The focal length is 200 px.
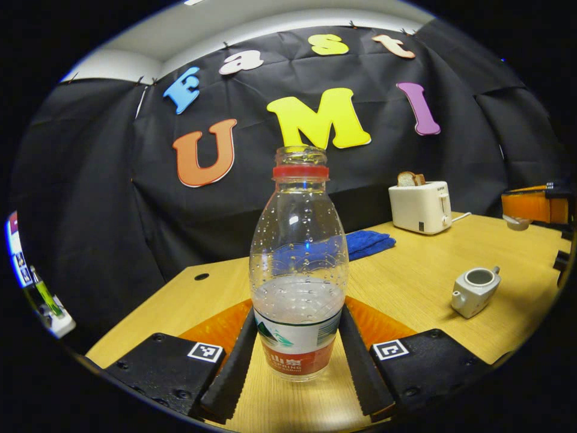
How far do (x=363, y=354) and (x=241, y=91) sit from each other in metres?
0.88

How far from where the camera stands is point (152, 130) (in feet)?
1.98

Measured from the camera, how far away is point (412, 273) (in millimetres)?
289

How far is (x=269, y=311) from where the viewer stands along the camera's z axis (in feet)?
0.31

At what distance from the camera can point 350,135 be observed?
579 mm

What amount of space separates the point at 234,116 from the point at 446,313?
854 millimetres

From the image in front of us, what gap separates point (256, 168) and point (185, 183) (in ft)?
0.92

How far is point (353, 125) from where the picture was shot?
57.3cm

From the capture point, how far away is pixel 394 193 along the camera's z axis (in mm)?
546

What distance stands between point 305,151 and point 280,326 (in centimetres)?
11.3

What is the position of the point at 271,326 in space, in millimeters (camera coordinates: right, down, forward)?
(-11, 74, 95)

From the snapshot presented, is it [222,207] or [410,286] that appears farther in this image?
[222,207]

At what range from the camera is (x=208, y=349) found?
6.3cm

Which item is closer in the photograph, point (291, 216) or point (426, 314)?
point (291, 216)

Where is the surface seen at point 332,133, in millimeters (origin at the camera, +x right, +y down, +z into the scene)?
(148, -324, 585)

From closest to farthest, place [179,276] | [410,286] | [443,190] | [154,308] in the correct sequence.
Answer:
[410,286], [154,308], [443,190], [179,276]

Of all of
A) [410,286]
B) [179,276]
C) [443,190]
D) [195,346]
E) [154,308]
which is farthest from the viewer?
[179,276]

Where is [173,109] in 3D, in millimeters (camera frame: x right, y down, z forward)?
(-532, -547, 612)

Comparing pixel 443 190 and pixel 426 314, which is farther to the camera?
pixel 443 190

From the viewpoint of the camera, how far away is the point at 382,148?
57.5cm

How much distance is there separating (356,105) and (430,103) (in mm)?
343

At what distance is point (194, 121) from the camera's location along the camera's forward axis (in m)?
0.62

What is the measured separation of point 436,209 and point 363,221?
28.1cm
